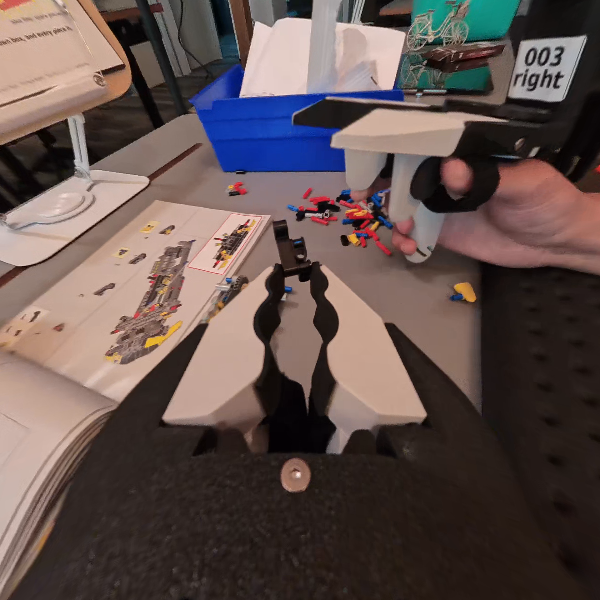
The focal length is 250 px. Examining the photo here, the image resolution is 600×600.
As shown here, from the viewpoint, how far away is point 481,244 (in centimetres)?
21.9

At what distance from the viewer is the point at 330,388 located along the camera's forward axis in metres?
0.072

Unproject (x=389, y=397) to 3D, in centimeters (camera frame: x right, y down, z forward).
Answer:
(2.4, 2.7, 6.9)

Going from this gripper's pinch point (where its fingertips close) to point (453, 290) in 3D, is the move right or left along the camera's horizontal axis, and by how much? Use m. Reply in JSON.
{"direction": "right", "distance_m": 0.146}

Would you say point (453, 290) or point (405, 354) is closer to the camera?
point (405, 354)

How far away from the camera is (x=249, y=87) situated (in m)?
0.436

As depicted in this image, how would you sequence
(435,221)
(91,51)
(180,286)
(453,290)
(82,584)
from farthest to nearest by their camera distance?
(91,51)
(180,286)
(453,290)
(435,221)
(82,584)

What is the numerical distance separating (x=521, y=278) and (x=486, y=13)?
3.695 feet

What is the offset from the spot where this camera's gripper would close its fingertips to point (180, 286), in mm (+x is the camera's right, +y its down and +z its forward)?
(-128, 0, 116)

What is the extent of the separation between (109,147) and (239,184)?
2.799 m

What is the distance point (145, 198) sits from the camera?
0.396m

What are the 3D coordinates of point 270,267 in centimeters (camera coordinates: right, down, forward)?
(-1.5, -1.6, 12.7)

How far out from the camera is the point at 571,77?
0.488 feet

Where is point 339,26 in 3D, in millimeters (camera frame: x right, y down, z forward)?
(60, -411, 378)

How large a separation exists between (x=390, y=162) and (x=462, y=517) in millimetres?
217

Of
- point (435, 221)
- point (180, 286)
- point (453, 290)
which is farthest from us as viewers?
point (180, 286)

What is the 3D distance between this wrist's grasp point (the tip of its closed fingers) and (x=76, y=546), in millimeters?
129

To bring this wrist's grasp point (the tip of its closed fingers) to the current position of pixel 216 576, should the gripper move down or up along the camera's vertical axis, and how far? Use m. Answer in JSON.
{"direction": "down", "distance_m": 0.056}

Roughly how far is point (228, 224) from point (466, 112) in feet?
0.861

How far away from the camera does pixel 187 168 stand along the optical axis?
1.471ft

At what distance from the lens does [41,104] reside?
0.266 metres

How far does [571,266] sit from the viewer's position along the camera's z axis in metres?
0.209

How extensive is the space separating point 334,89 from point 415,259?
9.71 inches

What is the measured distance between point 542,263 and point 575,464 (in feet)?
0.496

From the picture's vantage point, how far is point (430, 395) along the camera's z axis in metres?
0.069

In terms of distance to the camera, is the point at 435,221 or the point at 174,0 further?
the point at 174,0

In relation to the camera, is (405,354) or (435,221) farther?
(435,221)
